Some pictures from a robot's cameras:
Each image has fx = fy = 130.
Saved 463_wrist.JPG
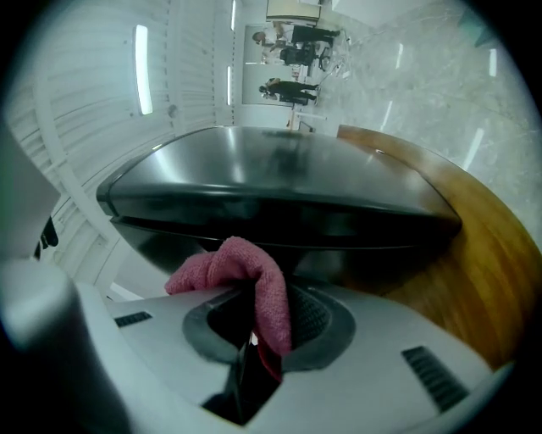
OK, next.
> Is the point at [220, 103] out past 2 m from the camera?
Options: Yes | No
Yes
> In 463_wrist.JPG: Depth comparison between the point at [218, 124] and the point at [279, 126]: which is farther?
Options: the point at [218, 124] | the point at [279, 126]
the point at [279, 126]
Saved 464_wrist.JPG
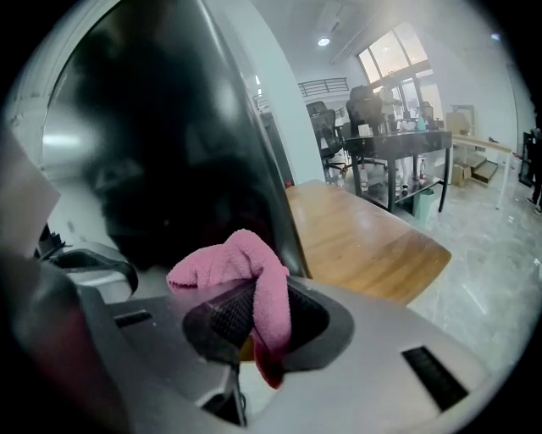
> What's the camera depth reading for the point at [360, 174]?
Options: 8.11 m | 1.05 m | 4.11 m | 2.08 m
1.05 m
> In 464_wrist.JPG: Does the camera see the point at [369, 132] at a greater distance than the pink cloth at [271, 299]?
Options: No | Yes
Yes
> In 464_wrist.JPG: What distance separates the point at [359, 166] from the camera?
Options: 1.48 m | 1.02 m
1.02 m
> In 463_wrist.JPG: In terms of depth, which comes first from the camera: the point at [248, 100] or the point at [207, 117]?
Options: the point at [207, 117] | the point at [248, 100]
the point at [207, 117]
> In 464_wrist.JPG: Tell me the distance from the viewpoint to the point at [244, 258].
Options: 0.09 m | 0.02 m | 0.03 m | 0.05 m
0.09 m
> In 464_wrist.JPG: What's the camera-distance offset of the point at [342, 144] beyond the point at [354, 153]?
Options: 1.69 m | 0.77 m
0.77 m
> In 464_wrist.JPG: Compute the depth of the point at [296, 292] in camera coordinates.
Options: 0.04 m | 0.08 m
0.08 m
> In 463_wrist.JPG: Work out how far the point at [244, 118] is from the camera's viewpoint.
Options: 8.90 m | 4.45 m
4.45 m
